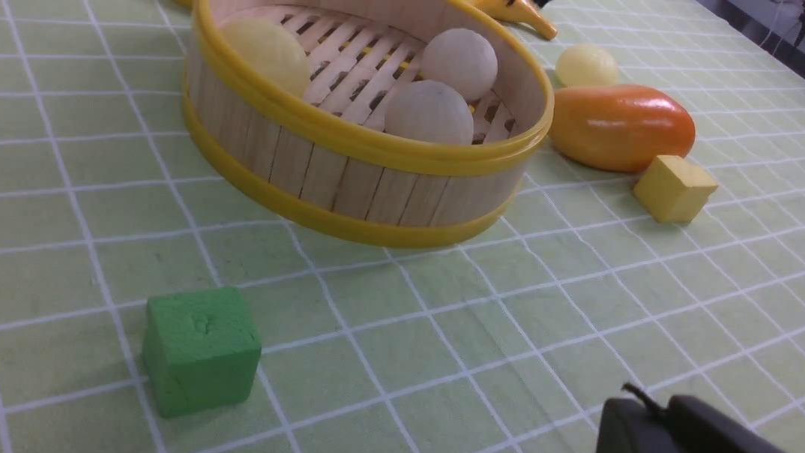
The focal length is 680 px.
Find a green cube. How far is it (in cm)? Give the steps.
Pixel: (202, 342)
Edges: (189, 292), (214, 407)
Span in the image = sqrt((214 - 189)^2 + (407 - 292)^2) = 118 px
Physical span: about 4.6 cm
Depth = focal length * physical span / span in the image = 680 * 4.6 / 118 = 26.5 cm
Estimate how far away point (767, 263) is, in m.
0.494
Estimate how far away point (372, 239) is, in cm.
36.7
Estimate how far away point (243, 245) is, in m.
0.338
